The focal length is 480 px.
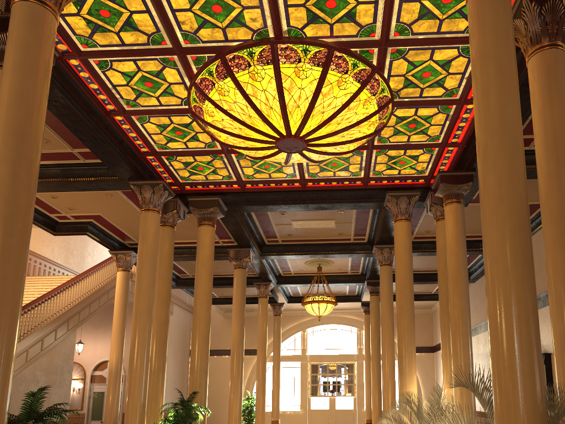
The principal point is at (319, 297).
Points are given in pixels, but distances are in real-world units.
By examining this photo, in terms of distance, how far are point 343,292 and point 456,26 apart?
1521cm

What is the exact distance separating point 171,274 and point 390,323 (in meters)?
5.75

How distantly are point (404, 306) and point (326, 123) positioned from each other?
3.91 m

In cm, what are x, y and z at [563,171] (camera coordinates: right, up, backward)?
(224, 116, -445)

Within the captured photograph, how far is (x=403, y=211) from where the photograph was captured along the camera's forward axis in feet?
31.0

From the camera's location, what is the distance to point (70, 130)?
7105mm

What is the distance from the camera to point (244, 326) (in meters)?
12.7

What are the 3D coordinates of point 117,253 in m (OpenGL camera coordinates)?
(-5.52, 1.19, -13.03)

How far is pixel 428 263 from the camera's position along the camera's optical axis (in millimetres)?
15873

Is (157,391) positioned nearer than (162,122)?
No

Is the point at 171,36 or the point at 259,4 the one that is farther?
the point at 171,36

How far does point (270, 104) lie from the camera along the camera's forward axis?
625 centimetres

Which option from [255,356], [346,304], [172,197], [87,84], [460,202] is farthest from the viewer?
[255,356]

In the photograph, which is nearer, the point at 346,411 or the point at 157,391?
the point at 157,391

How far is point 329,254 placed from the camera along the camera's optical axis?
44.9ft

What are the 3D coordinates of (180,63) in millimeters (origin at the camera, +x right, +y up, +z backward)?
(-1831, 2989, -6123)

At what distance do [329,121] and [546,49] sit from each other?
279 cm

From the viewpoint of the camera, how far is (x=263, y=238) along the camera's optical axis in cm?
1311

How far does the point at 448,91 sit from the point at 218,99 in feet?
10.5

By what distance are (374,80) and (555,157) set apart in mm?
2786

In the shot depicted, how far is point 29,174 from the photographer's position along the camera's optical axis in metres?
3.89

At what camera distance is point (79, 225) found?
11766 millimetres

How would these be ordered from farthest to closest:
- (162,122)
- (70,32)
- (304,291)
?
(304,291)
(162,122)
(70,32)
